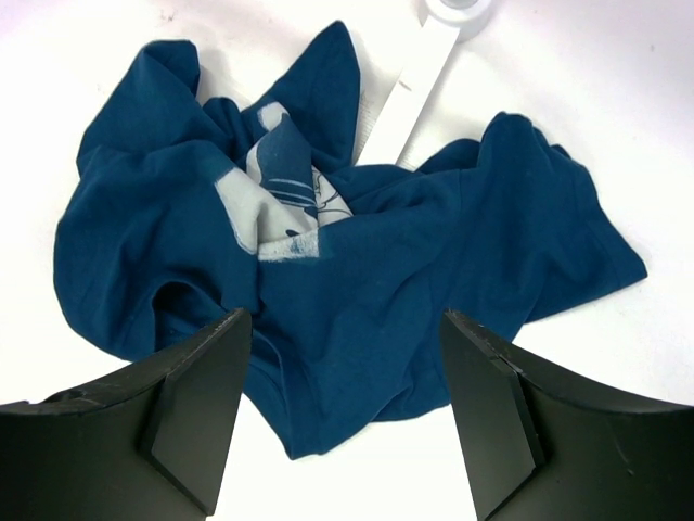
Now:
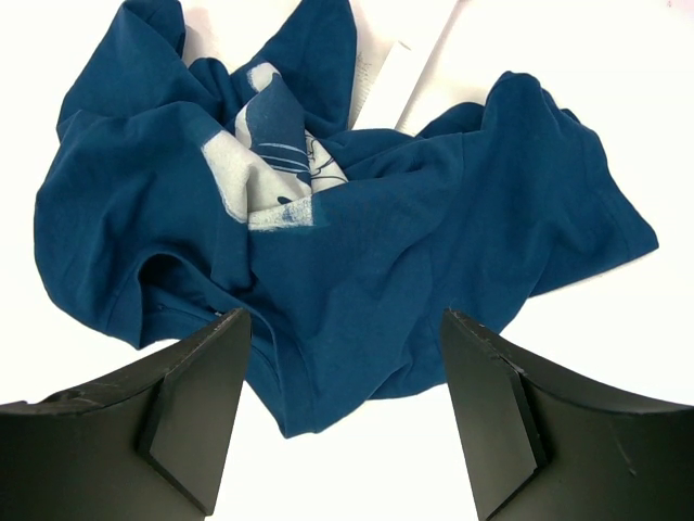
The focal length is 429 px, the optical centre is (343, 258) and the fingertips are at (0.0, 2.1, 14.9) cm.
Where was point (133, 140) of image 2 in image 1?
[151, 175]
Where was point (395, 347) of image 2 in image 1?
[397, 372]
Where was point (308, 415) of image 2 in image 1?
[314, 437]
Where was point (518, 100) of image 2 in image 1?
[511, 139]
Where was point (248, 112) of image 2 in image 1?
[259, 150]
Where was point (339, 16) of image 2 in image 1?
[344, 59]
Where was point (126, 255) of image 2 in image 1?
[141, 282]
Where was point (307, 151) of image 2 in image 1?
[314, 186]
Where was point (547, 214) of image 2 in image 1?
[540, 245]
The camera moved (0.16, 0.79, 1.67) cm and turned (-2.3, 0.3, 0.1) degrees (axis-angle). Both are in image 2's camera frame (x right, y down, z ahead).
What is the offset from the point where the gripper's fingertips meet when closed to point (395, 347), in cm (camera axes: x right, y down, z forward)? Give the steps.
Same point in image 1: (397, 372)
Lens distortion: small
Without the rotation = (397, 372) rotated by (2.3, -0.3, -0.1) degrees = (394, 354)
Parallax in y = 354 - 347 = 7 px, too small to triangulate
Depth by eye ≈ 29.8 cm
Right of the camera = (x - centre x) * depth / focal length = (395 - 343) * 29.8 / 429 = 3.6 cm
Down from the camera = (y - centre y) * depth / focal length = (347 - 258) * 29.8 / 429 = 6.2 cm
Offset = (right, down, depth) - fingertips = (3.6, 6.2, 29.8) - (0.0, 2.1, 14.9) = (3.6, 4.1, 14.9) cm
If I closed now, would that point be between the fingertips? no
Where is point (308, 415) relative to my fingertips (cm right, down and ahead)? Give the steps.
Same point in image 1: (314, 437)
Lens distortion: small
Without the rotation = (314, 437) rotated by (2.3, -0.3, -0.1) degrees = (313, 417)
Parallax in x = 313 - 308 = 5 px, too small to triangulate
Depth by eye ≈ 30.6 cm
Right of the camera = (x - centre x) * depth / focal length = (308 - 343) * 30.6 / 429 = -2.5 cm
Down from the camera = (y - centre y) * depth / focal length = (415 - 258) * 30.6 / 429 = 11.2 cm
Offset = (right, down, depth) - fingertips = (-2.5, 11.2, 30.6) - (0.0, 2.1, 14.9) = (-2.5, 9.1, 15.7) cm
If I closed now, would that point be between the fingertips? no
